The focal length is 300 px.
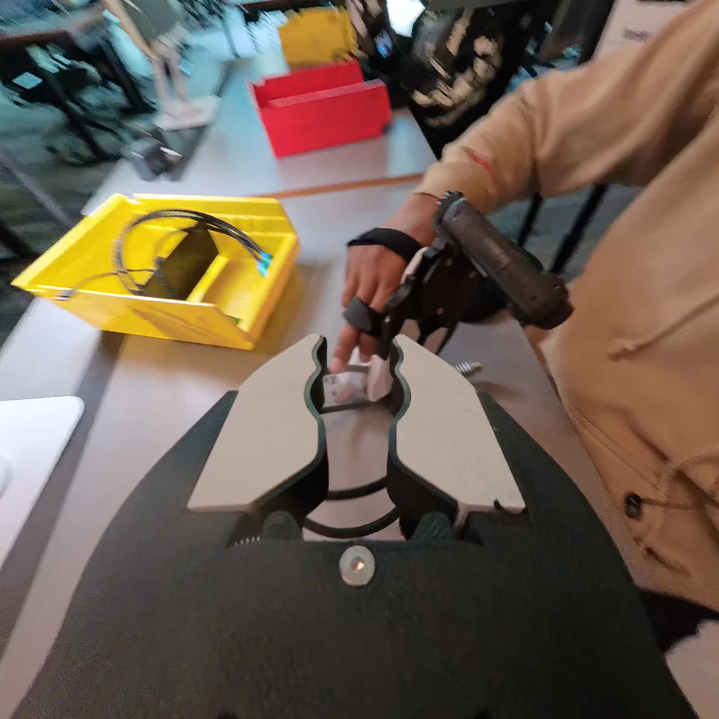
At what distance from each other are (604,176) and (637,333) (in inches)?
6.42

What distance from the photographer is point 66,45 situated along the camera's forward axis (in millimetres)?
2397

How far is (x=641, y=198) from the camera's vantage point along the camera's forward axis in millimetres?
281

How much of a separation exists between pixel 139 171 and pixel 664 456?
1016 millimetres

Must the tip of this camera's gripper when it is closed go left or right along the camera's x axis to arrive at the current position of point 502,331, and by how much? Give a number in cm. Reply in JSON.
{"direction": "right", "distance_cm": 19.2}

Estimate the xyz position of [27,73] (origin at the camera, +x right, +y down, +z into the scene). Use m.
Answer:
(-2.501, -2.154, 2.275)

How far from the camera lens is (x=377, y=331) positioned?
10.24 inches

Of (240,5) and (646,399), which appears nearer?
(646,399)

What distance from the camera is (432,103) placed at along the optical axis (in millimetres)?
816

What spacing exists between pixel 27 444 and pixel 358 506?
40.7 cm

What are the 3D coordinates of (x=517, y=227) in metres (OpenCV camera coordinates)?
(0.867, -0.727, 1.658)

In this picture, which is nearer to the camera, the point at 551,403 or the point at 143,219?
the point at 551,403

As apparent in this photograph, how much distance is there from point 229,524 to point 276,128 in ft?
2.691

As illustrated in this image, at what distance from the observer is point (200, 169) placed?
72.1 cm

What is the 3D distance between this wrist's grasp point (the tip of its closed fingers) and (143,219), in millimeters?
439

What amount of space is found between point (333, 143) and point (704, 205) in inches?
27.94

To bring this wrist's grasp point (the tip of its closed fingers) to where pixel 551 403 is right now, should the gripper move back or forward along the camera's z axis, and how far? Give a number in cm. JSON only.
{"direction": "forward", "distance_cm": 19.9}

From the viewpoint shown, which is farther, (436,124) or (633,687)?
(436,124)

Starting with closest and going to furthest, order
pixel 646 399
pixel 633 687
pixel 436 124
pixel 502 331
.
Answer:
pixel 633 687, pixel 646 399, pixel 502 331, pixel 436 124

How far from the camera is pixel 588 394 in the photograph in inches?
12.40

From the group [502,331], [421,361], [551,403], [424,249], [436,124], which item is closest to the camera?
[421,361]

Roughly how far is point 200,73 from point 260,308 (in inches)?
55.50

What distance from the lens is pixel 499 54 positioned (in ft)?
2.499

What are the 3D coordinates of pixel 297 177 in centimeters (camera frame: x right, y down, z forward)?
(-13.5, -39.8, 66.0)

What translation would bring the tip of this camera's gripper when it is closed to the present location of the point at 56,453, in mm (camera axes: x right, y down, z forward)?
(-356, 120, 211)

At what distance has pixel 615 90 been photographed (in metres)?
0.262

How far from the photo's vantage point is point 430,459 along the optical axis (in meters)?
0.073
